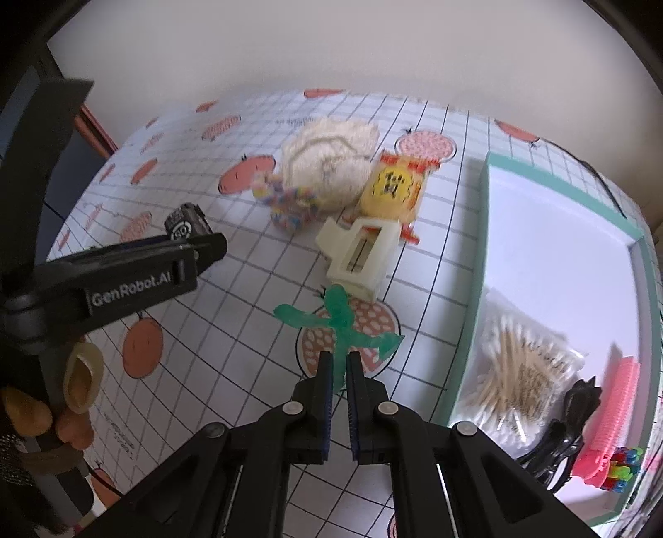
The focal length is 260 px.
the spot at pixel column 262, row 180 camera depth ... 9 inches
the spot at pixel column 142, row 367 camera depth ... 7 inches
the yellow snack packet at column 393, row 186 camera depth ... 6 inches
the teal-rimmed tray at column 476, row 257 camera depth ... 6 inches
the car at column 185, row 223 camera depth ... 6 inches
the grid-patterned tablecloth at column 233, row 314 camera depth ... 7 inches
